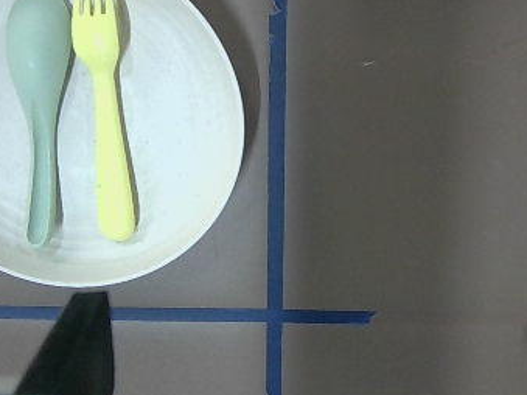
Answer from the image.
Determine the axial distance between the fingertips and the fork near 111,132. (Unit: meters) 0.251
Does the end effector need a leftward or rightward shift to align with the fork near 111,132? left
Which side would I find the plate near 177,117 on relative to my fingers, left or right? left
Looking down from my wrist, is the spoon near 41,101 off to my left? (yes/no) yes
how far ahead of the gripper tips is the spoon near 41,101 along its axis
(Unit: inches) 9.7
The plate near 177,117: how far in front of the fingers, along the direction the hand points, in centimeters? 26.1
